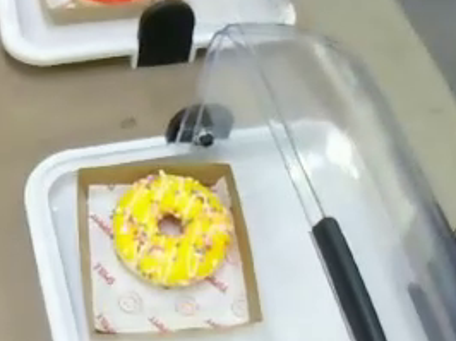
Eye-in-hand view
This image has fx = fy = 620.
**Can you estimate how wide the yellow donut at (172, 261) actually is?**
0.090 metres

